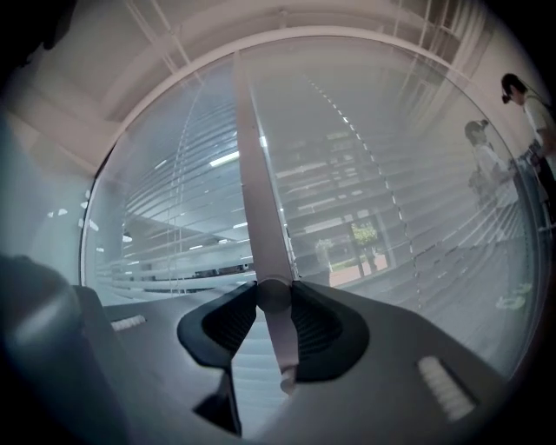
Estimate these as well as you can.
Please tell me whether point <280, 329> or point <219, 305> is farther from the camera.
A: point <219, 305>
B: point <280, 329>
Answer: B: point <280, 329>
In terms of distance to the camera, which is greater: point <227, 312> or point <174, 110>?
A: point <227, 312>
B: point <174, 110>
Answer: B: point <174, 110>
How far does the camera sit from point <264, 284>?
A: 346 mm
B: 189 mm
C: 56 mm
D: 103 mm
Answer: D: 103 mm
